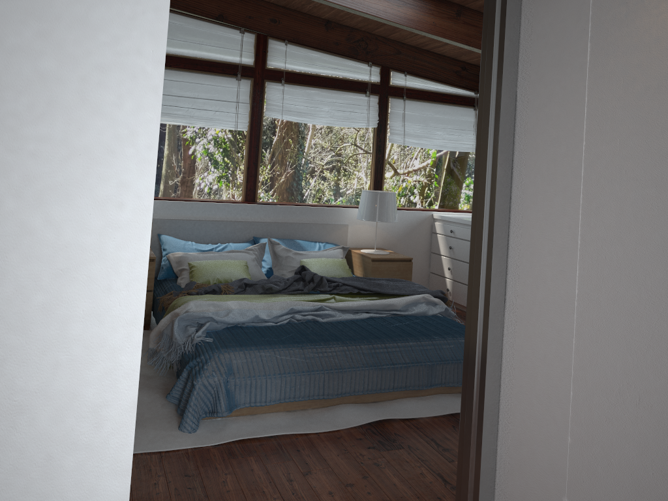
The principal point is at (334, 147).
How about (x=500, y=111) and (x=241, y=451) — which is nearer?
(x=500, y=111)

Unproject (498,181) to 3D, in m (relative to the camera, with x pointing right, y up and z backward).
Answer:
(0.42, -0.09, -1.46)

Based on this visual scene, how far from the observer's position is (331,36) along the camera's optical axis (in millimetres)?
5848

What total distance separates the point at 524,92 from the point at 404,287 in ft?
9.97

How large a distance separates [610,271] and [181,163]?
4490mm

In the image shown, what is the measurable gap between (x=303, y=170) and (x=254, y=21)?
1.53 meters

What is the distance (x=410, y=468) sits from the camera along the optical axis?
8.14 ft

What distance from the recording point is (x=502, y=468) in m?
1.43

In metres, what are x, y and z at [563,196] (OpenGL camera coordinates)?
(0.53, -0.11, -1.32)

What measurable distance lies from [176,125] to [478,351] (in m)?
4.21

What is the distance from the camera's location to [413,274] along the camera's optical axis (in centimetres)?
600

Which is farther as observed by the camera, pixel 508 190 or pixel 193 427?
pixel 193 427

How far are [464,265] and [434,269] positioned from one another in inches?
20.8

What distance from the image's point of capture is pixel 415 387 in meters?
3.20

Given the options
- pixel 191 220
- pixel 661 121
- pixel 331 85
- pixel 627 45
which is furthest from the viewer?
pixel 331 85

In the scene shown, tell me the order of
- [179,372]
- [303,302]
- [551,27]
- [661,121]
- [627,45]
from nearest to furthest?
[661,121]
[627,45]
[551,27]
[179,372]
[303,302]

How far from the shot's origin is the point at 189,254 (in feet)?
15.2

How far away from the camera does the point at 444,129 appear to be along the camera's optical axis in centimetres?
630

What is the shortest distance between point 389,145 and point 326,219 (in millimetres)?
1085

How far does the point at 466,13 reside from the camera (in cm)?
481

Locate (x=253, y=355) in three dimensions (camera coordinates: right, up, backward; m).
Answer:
(-0.42, -1.09, -2.97)

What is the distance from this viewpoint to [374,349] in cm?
323
